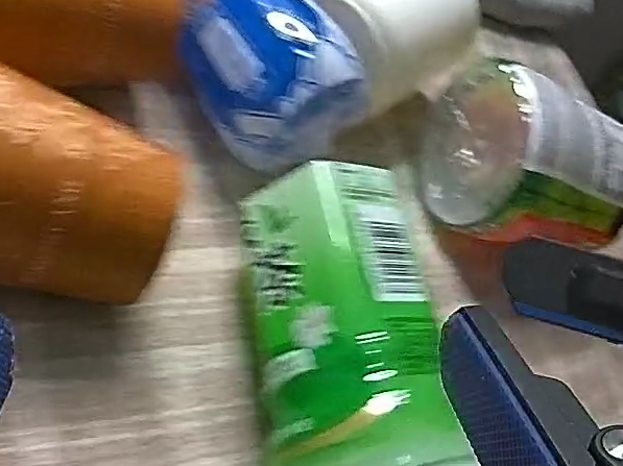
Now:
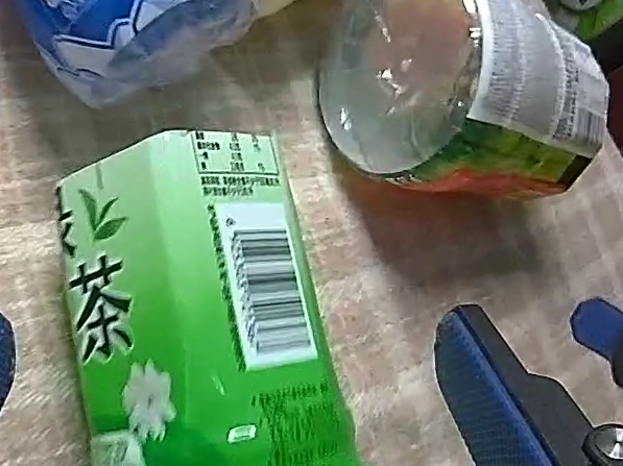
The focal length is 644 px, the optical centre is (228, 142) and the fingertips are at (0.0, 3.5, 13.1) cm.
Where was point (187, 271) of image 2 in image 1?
[339, 243]
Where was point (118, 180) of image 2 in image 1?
[290, 194]
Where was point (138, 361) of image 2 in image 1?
[306, 302]
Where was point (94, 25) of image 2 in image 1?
[265, 101]
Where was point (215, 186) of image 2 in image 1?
[355, 194]
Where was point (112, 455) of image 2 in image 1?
[286, 367]
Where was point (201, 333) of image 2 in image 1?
[349, 279]
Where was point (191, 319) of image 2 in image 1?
[342, 272]
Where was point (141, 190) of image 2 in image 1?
[308, 197]
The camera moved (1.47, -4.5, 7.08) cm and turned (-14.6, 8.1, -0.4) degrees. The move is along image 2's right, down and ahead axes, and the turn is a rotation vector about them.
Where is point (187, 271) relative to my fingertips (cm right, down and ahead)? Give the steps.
Match in image 1: (339, 243)
Lens distortion: small
Without the rotation = (339, 243) rotated by (14.6, -8.1, 0.4) degrees = (246, 78)
Parallax in y = 78 - 271 = -193 px
Pixels from centre = 78 - 142 = -64 px
Depth = (focal length × move down - pixels from centre × move ahead) / parallax = (644 × (-4.5) - (-64) × 7.08) / (-193) = (-2898 - (-453.12)) / (-193) = -2444.88 / (-193) = 12.7 cm
Right of the camera = (x - centre x) × depth / focal length = (187 - 228) × 12.7 / 644 = -0.8 cm
Down from the camera = (y - centre y) × depth / focal length = (271 - 142) × 12.7 / 644 = 2.5 cm
From the fingertips = (right, down, depth) - fingertips = (-0.8, 2.5, 12.7) - (0.0, 3.5, 13.1) = (-0.8, -1.0, -0.4) cm
Between the fingers? yes
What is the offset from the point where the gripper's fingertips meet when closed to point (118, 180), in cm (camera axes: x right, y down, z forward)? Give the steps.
Match in image 1: (290, 194)
Lens distortion: small
Without the rotation = (290, 194) rotated by (14.6, -8.1, 0.4) degrees = (199, 29)
Parallax in y = 29 - 180 = -151 px
Pixels from centre = 29 - 142 = -113 px
Depth = (focal length × move down - pixels from centre × move ahead) / parallax = (644 × (-4.5) - (-113) × 7.08) / (-151) = (-2898 - (-800.04)) / (-151) = -2097.96 / (-151) = 13.9 cm
Right of the camera = (x - centre x) × depth / focal length = (118 - 228) × 13.9 / 644 = -2.4 cm
Down from the camera = (y - centre y) × depth / focal length = (180 - 142) × 13.9 / 644 = 0.8 cm
From the fingertips = (right, down, depth) - fingertips = (-2.4, 0.8, 13.9) - (0.0, 3.5, 13.1) = (-2.4, -2.7, 0.8) cm
Between the fingers? no
